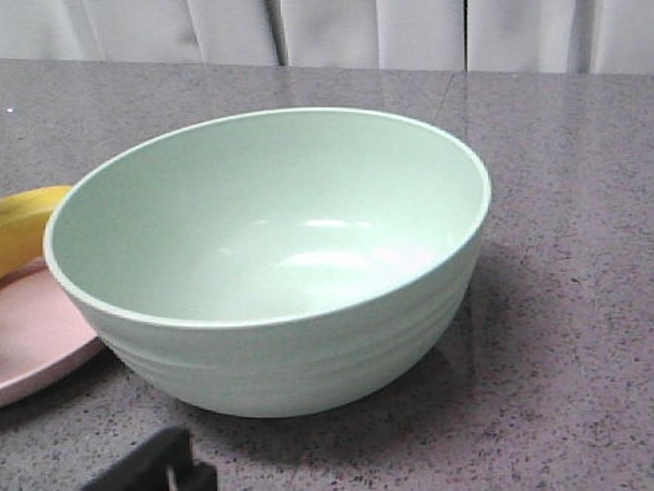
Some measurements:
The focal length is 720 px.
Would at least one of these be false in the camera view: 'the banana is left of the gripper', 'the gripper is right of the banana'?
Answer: no
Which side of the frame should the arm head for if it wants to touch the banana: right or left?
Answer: left
